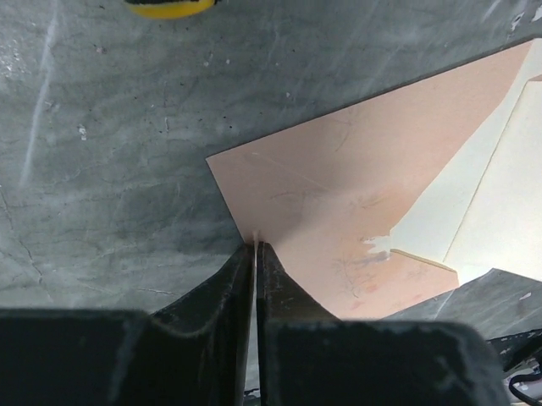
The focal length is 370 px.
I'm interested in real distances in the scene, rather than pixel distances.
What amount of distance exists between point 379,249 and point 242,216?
75 mm

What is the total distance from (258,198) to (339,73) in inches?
1.98

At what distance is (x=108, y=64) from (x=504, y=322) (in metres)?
0.359

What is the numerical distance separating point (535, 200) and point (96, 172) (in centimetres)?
18.0

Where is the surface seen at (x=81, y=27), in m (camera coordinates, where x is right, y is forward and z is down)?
(-0.043, 0.082, -0.040)

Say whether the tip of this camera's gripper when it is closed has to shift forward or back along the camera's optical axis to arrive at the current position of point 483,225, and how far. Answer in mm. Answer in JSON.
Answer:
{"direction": "forward", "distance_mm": 27}

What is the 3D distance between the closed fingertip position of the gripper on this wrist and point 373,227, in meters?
0.054

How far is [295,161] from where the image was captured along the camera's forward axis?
0.410ft

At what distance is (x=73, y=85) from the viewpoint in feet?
0.294

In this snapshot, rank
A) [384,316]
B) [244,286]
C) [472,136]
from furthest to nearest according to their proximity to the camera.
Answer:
1. [384,316]
2. [472,136]
3. [244,286]

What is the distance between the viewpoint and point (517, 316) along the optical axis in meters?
0.312

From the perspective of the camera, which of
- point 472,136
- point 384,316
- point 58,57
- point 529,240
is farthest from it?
point 384,316

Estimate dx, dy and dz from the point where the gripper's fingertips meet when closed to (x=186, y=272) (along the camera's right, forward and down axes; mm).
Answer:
(-28, 1, 10)

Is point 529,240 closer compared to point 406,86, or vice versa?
point 406,86

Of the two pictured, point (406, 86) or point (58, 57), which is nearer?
point (58, 57)

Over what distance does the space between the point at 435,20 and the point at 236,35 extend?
0.059 metres

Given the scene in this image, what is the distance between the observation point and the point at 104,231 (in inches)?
4.88

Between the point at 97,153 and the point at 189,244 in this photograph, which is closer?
the point at 97,153

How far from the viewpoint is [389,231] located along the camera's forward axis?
0.546 ft

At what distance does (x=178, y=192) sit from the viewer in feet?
0.399

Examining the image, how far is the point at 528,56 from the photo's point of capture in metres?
0.123

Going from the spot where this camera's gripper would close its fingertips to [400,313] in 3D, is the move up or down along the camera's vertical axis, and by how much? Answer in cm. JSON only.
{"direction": "down", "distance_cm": 5.3}

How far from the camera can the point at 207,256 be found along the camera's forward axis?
5.79 inches

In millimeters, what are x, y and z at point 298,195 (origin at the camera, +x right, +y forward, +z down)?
(10, 136, -3)

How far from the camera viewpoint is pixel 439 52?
0.370 feet

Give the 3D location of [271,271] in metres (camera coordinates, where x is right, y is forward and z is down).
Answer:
(0.000, 0.108, 0.020)

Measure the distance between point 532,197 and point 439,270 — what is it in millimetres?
63
